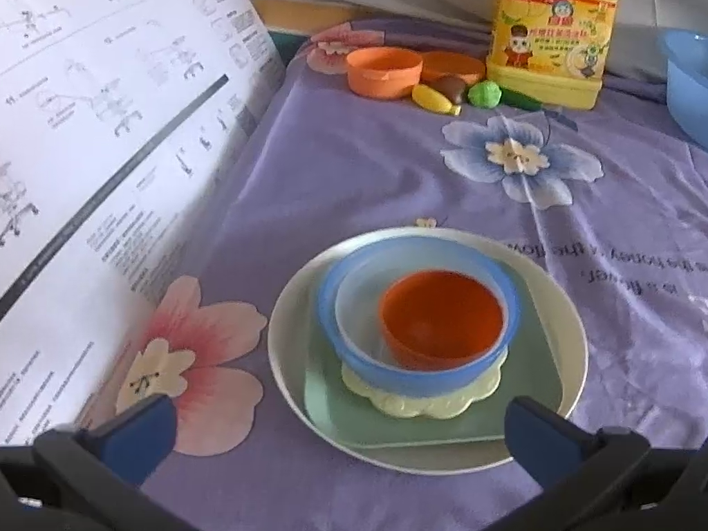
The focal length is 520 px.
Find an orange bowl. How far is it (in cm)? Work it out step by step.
Location: (441, 319)
Edges: (380, 325), (502, 313)
Size in pixels = √((502 - 380)² + (325 - 313)²) = 123 px
True size ≈ 6.5 cm
Depth = focal length × true size / size in pixels = 520 × 6.5 / 123 = 27.5 cm
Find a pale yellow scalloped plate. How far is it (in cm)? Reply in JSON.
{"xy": [403, 403], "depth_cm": 26.0}
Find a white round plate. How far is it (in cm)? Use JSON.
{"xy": [565, 329], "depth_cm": 28.8}
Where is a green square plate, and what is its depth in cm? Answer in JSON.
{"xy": [334, 405], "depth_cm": 27.0}
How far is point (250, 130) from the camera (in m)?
0.58
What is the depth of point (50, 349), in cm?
29.5
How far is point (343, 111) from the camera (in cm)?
54.1
